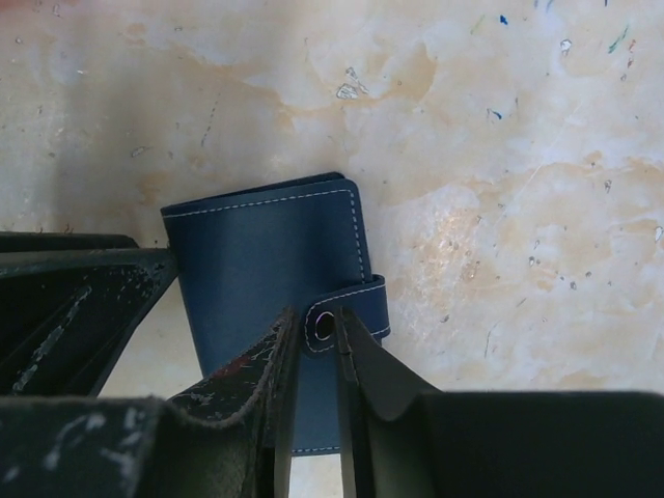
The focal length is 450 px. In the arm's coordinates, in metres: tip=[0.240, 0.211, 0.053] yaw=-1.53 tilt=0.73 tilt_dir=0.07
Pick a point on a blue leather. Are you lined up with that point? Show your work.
Blue leather: at (267, 241)
Spot straight below the gripper: (319, 308)
Gap right in the picture ≈ -0.020 m
Gap up in the picture ≈ 0.021 m
Picture right, in the arm's axes = (cos(yaw), sin(yaw)) = (cos(-1.53), sin(-1.53)) = (0.041, -0.999)
Picture up, in the arm's axes = (-sin(yaw), cos(yaw)) = (0.999, 0.041)
Move = gap right * picture right + gap up * picture up = -0.020 * (0.041, -0.999) + 0.021 * (0.999, 0.041) = (0.020, 0.021) m
Target = tip + move = (0.240, 0.211) + (0.020, 0.021) = (0.260, 0.232) m
Length of the move = sqrt(0.020^2 + 0.021^2) = 0.029 m
Lined up (within 0.02 m)? 0.029 >= 0.02, so no
